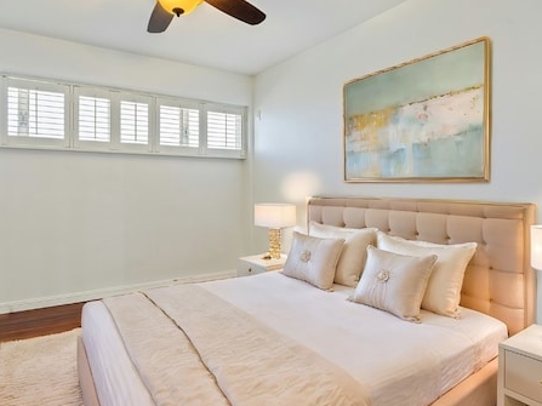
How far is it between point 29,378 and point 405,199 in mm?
3001

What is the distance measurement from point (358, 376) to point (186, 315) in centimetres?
96

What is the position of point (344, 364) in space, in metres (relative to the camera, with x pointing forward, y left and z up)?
(1.55, -0.31, -0.69)

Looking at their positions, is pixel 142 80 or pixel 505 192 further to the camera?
pixel 142 80

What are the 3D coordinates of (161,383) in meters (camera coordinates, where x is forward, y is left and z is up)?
(1.29, 0.42, -0.68)

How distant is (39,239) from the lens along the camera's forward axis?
11.1 feet

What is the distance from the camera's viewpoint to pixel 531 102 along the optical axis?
2230 mm

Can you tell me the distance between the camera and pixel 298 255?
2850 millimetres

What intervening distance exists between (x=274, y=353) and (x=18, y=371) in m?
1.99

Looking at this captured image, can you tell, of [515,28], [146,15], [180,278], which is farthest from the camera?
[180,278]

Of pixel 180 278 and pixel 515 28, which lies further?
pixel 180 278

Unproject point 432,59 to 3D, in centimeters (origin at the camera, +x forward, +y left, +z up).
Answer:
(266, -119, 107)

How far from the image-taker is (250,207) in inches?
189

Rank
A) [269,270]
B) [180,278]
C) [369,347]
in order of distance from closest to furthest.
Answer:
[369,347] → [269,270] → [180,278]

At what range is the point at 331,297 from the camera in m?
2.44

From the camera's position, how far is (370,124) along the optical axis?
10.2ft

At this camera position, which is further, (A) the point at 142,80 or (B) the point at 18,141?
(A) the point at 142,80

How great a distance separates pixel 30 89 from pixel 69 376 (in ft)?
9.14

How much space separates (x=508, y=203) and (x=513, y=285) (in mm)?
510

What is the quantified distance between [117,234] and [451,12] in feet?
12.4

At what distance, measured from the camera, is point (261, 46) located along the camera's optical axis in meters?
3.62

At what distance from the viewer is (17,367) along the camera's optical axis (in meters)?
2.33

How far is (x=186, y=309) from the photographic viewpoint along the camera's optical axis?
6.67 feet
